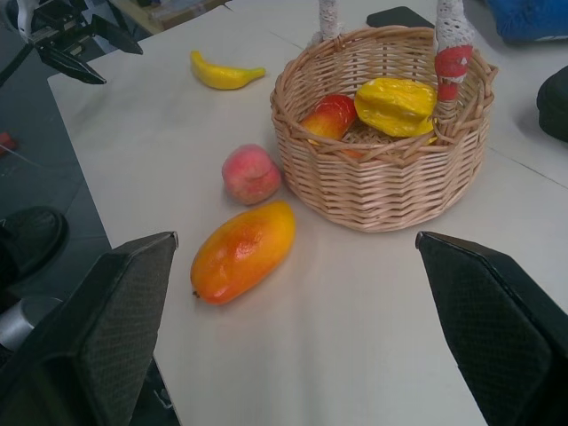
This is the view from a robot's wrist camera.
What's the distance between the point at [351, 382] and the point at [359, 122] in centimeters?
~28.2 cm
depth check: the point at [494, 276] beyond the point at [351, 382]? Write 1 for yes and 0 for no.
0
Would you say the point at [428, 236] is behind the point at [359, 122], depth-wise, from the camera's view? Write 1 for yes and 0 for no.
0
From this vantage point, how far off is the point at [293, 224] in centimeters?
Estimated at 31.3 cm.
Is the distance from the camera to the point at [181, 128] smaller than the distance from the camera to the point at [314, 188]? Write 1 for yes and 0 for no.
0
Work out how far the point at [181, 128] is from the point at [494, 276]. (in centimeters)
It comes to 49.0 cm.
